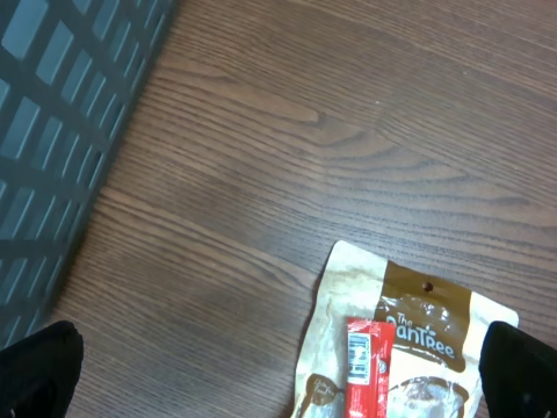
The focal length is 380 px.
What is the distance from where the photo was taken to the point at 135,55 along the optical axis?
0.813ft

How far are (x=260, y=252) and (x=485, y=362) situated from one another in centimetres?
21.9

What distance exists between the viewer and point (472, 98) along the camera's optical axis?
318 millimetres

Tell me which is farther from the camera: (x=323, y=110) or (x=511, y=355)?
(x=323, y=110)

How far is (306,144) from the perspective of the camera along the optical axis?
30.8 centimetres

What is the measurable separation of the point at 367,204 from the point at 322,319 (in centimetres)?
9.7

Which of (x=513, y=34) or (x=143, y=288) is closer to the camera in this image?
(x=143, y=288)

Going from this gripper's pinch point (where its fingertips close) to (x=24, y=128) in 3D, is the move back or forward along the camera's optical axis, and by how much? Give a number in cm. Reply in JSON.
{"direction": "forward", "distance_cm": 6.8}

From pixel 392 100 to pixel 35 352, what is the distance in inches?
12.01

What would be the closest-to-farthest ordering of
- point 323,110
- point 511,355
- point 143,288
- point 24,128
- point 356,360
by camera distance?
1. point 511,355
2. point 24,128
3. point 356,360
4. point 143,288
5. point 323,110

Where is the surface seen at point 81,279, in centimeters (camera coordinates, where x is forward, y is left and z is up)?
(28.9, 15.3, -5.4)

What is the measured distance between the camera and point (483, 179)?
0.310 m

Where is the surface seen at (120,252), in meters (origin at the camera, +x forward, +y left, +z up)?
(0.293, 0.124, -0.034)

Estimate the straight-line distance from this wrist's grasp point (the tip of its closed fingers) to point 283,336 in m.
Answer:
0.204

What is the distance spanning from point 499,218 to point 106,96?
1.000 feet

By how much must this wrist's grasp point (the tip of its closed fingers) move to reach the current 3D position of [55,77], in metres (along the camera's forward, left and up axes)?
(0.076, 0.101, 0.095)

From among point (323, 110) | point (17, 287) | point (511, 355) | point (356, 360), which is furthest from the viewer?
point (323, 110)

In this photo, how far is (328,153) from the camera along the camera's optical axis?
0.308 m

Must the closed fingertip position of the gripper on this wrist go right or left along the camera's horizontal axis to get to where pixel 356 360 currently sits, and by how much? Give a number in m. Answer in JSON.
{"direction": "right", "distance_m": 0.055}

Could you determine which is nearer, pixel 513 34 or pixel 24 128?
pixel 24 128

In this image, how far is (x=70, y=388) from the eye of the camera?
89 millimetres

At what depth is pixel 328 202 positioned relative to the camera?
0.303 meters

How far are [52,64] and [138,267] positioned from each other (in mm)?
167

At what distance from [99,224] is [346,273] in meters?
0.196

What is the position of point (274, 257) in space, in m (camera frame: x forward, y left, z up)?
(0.296, 0.003, -0.038)

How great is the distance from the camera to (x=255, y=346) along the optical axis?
0.943 ft

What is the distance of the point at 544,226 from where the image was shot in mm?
306
